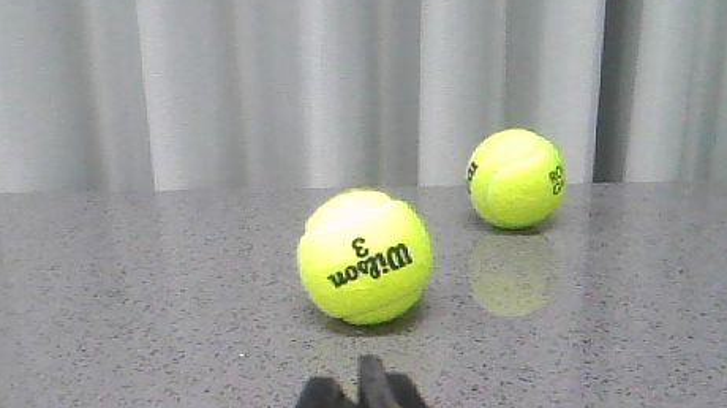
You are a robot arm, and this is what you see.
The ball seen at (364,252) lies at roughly 14.1 in from the camera.
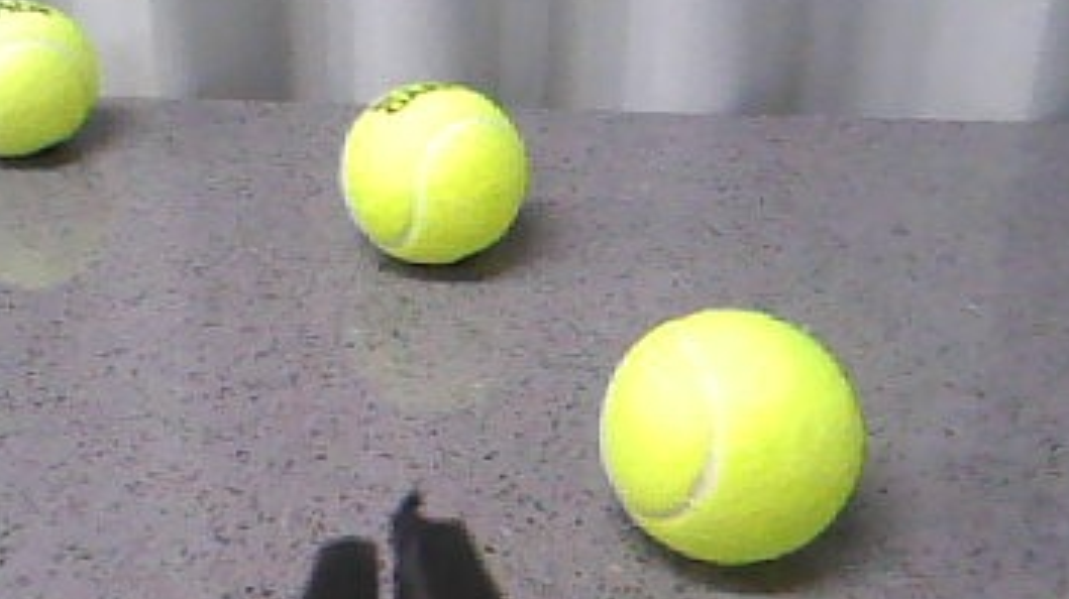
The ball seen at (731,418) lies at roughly 14.4 in from the camera.
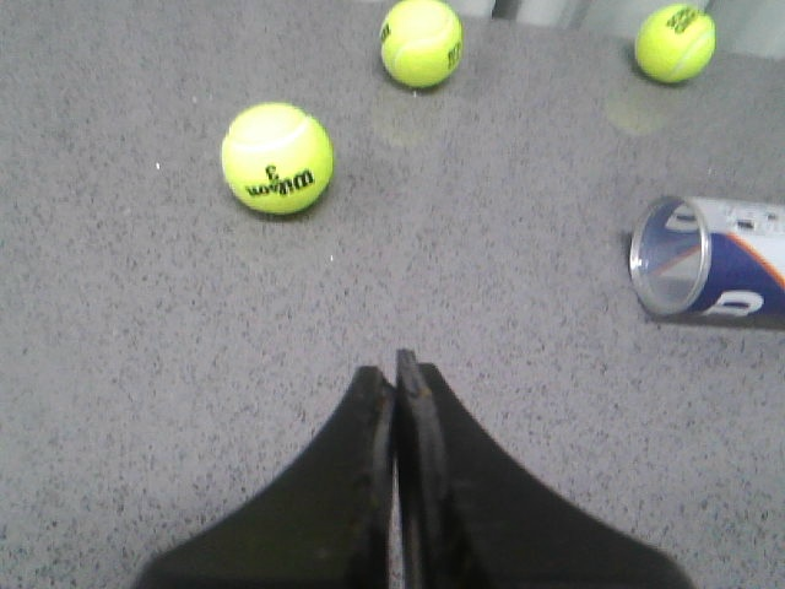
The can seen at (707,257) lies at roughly 13.5 in from the camera.
